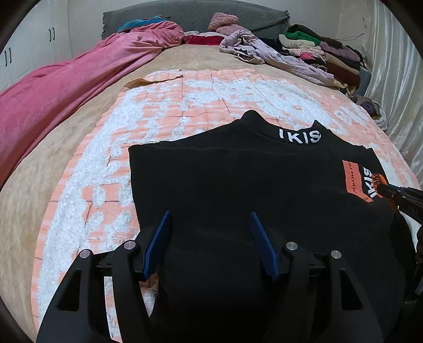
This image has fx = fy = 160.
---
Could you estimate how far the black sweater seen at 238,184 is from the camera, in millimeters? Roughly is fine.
about 134 millimetres
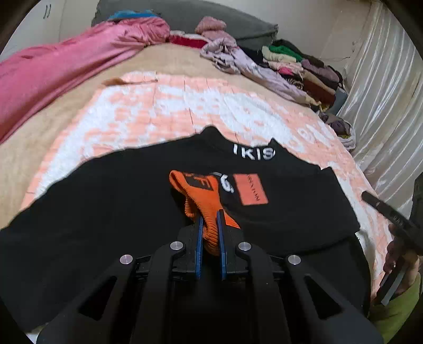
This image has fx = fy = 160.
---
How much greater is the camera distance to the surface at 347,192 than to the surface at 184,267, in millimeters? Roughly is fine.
about 245 millimetres
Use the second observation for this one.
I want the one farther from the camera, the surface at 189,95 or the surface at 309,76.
the surface at 309,76
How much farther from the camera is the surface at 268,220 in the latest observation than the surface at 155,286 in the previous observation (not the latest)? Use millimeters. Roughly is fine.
85 millimetres
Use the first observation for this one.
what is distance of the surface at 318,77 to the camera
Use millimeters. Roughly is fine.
about 557 millimetres
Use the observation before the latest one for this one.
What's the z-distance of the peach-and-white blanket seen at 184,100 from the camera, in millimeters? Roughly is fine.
about 277 millimetres
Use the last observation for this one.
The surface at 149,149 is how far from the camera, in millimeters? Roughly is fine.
about 185 millimetres
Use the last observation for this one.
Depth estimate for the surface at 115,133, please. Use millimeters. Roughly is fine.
about 211 millimetres
